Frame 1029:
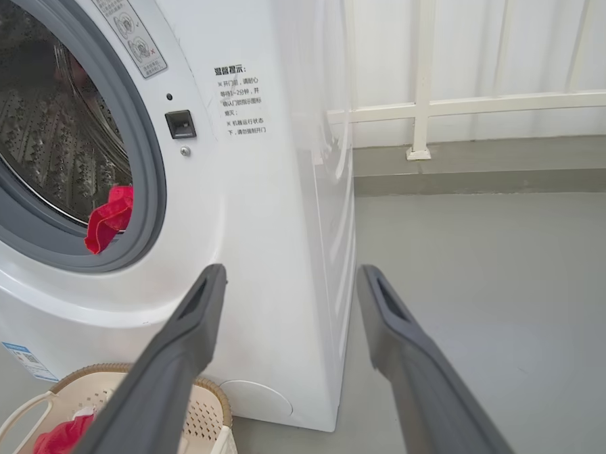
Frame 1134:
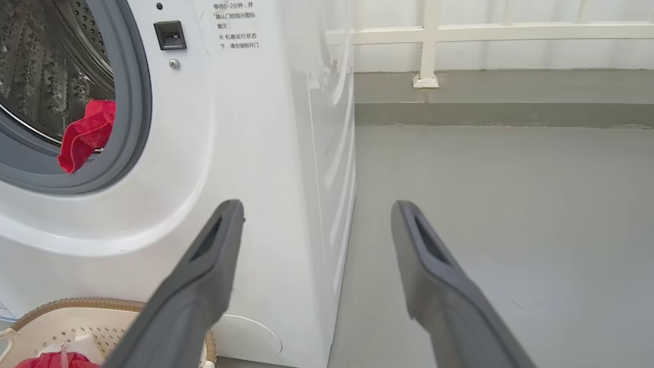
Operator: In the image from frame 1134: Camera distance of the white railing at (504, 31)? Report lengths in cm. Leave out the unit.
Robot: 91.7
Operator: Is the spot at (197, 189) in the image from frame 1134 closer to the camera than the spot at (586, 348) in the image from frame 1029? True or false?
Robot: True.
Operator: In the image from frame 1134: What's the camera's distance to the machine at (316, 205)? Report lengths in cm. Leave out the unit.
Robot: 35.0
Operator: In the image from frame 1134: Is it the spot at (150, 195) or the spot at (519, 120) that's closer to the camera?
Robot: spot at (150, 195)
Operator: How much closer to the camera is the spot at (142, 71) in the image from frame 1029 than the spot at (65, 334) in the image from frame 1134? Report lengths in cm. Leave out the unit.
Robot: 24.5
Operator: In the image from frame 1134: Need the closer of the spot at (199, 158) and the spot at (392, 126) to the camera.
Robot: spot at (199, 158)
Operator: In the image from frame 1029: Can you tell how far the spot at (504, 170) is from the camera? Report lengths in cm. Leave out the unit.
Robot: 89.2
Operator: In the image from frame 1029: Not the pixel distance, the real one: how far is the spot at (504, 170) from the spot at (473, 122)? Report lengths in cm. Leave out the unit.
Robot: 20.8
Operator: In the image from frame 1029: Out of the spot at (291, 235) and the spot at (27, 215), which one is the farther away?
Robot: spot at (27, 215)
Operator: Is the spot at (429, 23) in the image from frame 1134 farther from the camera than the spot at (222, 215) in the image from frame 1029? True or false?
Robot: True.
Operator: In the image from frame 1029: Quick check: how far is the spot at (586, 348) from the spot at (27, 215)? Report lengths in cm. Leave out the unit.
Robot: 83.0
